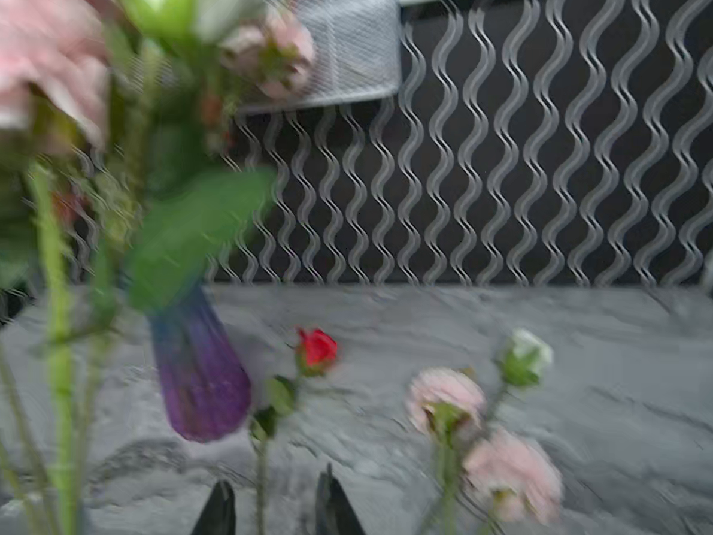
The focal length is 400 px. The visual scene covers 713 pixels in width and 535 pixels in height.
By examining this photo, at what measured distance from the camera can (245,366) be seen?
551mm

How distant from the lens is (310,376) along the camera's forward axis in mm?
530

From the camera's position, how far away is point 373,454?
1.467ft

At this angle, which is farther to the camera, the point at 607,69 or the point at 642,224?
the point at 642,224

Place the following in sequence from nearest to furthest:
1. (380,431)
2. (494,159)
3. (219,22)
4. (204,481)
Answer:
(219,22), (204,481), (380,431), (494,159)

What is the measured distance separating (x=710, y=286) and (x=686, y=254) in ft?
0.16

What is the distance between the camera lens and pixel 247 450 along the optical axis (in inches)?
17.55

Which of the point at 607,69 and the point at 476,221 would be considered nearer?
the point at 607,69

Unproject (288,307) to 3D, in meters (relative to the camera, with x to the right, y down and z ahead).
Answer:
(-0.117, 0.061, 0.656)

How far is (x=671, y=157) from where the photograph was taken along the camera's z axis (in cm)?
60.0

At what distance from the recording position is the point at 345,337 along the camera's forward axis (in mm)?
592

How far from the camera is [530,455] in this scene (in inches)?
15.55

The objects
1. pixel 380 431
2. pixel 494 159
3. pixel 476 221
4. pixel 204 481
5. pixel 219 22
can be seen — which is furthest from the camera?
pixel 476 221

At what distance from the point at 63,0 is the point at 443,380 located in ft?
1.39

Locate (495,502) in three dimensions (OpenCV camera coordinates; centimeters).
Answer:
(12.1, 20.2, 40.1)

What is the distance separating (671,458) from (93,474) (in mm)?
598

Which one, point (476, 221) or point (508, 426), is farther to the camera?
point (476, 221)

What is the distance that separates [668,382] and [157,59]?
595 mm

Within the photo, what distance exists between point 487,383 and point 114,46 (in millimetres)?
501

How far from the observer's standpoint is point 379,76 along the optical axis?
1.462 feet

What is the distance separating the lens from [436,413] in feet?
1.46

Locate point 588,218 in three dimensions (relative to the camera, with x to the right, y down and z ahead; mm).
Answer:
(315, -65, 648)

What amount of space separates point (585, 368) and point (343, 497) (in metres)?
0.53
